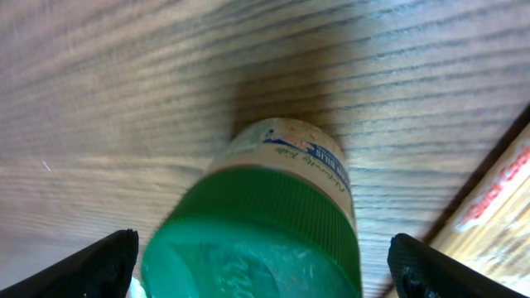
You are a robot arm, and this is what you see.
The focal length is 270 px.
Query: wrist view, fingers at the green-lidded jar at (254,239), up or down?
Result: up
